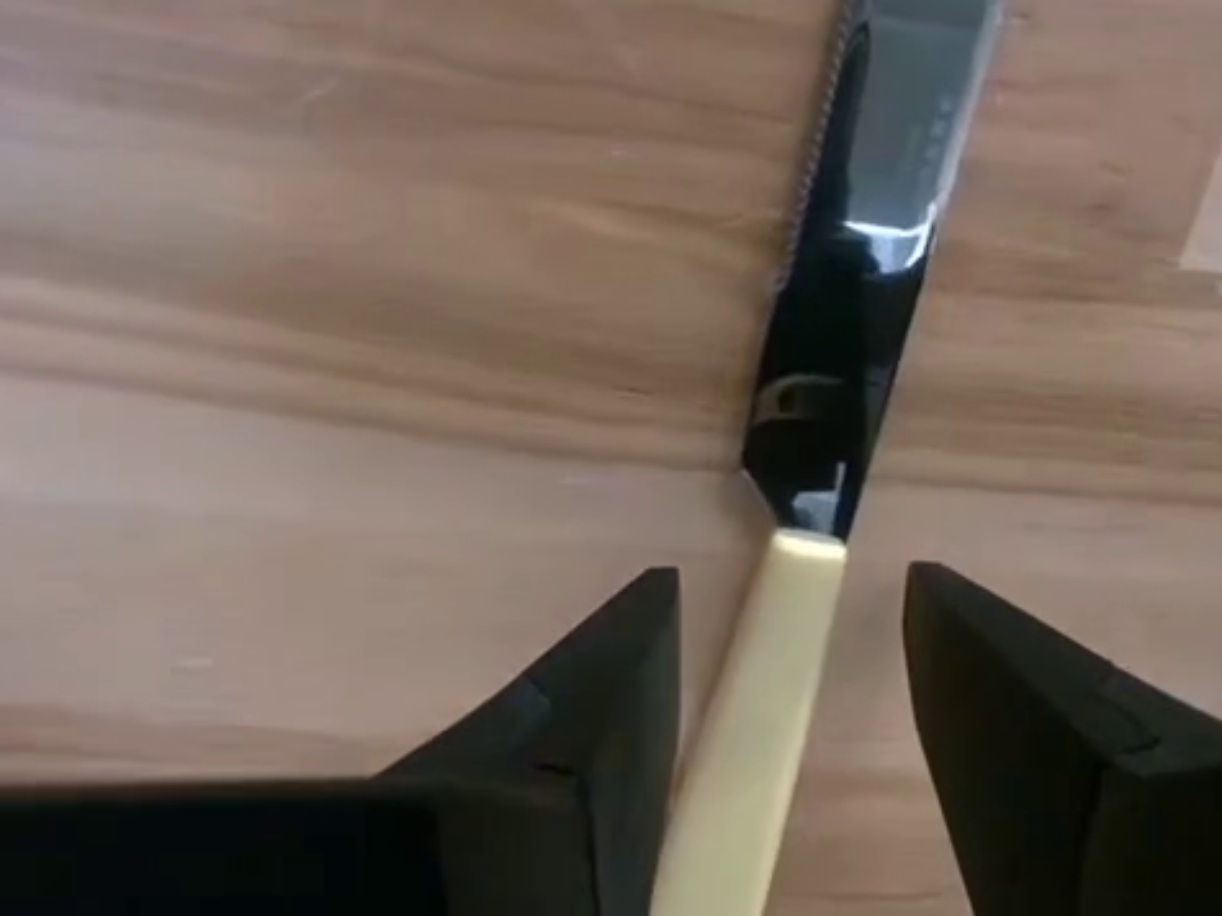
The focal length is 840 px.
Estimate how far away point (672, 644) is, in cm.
9.0
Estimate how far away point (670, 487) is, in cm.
11.2
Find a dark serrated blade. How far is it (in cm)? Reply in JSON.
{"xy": [914, 37], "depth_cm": 9.1}
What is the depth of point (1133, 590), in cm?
12.2
